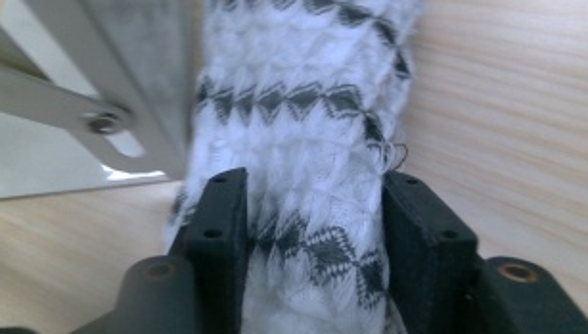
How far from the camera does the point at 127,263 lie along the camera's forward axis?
0.424ft

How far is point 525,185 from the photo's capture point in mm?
135

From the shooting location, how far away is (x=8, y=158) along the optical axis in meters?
0.15

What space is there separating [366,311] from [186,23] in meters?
0.13

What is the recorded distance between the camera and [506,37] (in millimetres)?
158

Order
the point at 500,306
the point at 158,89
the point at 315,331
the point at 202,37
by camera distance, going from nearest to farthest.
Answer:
the point at 500,306, the point at 315,331, the point at 158,89, the point at 202,37

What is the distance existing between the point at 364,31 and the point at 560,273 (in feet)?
0.29

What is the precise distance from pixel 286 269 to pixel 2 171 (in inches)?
4.68

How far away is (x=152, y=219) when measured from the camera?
0.443 feet

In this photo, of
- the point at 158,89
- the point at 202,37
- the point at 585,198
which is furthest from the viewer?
the point at 202,37

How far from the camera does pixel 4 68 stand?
0.07 meters

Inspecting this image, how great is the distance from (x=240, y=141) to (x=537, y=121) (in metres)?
0.10

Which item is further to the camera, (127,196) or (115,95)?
(127,196)

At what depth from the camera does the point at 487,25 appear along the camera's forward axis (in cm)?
16.1

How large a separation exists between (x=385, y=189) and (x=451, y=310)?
2.8cm

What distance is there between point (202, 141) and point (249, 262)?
0.140 ft

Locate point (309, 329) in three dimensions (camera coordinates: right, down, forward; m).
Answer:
(0.003, 0.033, 0.084)

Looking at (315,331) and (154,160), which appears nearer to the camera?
(315,331)

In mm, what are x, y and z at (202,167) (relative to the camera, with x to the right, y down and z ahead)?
(-25, 0, 114)

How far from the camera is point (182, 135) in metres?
0.11

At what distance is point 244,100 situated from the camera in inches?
4.68

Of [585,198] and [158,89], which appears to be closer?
[158,89]

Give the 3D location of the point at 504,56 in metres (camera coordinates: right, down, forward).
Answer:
(0.076, -0.040, 0.155)
